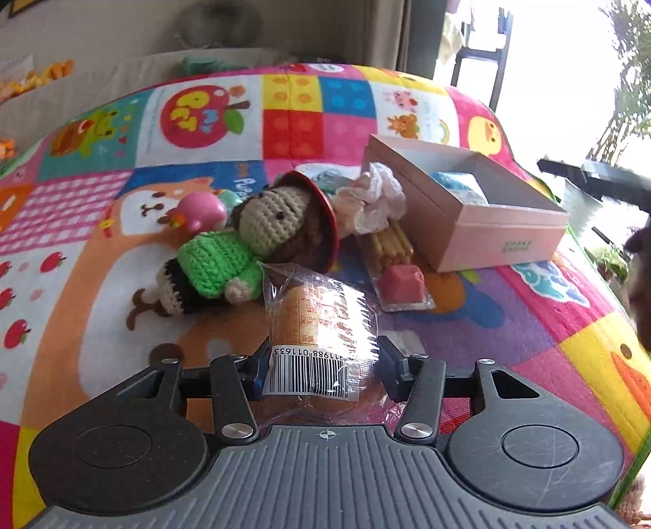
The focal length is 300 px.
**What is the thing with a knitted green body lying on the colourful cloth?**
A crocheted doll

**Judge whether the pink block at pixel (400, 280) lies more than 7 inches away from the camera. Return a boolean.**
true

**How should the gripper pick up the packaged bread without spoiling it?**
Grip it gently around the sides, because squeezing hard would squash the soft bread.

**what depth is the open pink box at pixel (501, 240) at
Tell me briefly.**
Around 10.2 inches.

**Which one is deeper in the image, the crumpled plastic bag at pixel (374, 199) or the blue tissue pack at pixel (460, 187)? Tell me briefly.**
The blue tissue pack, by depth.

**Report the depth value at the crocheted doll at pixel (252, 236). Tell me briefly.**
7.6 inches from the camera.

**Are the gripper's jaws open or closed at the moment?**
The jaws are open, with a gap between them.

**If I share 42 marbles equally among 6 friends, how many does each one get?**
Each friend gets 7 marbles.

